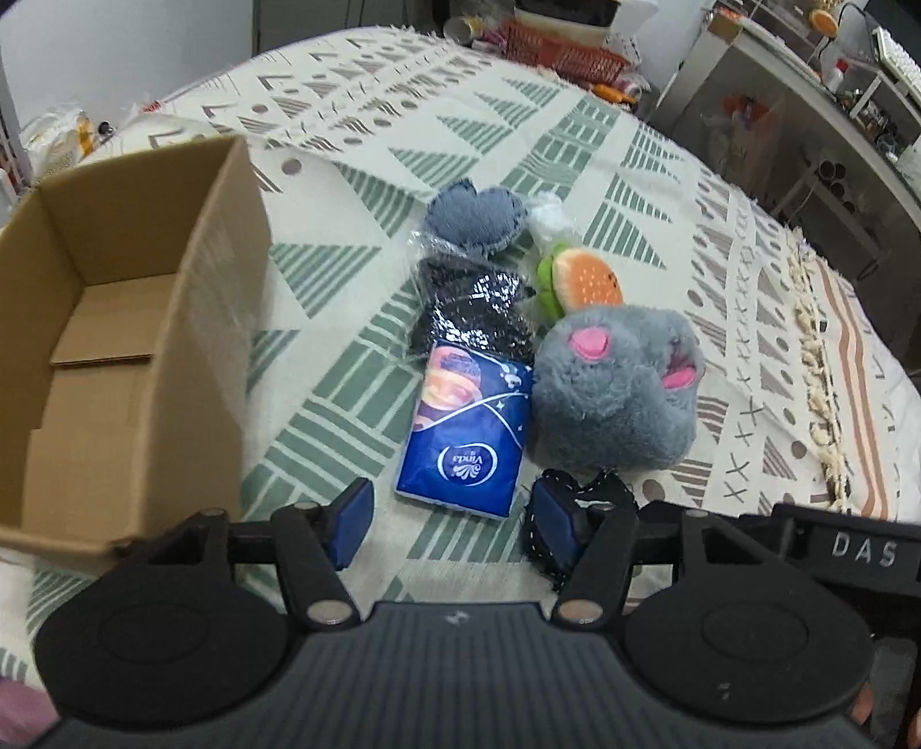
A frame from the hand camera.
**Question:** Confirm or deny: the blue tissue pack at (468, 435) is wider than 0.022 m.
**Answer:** Yep.

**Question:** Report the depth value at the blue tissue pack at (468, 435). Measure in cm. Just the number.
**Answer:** 17.7

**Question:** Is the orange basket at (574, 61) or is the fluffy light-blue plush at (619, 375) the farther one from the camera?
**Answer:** orange basket

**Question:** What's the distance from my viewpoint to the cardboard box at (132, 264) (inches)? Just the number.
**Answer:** 8.1

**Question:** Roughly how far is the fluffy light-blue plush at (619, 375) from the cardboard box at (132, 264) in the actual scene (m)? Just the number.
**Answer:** 0.279

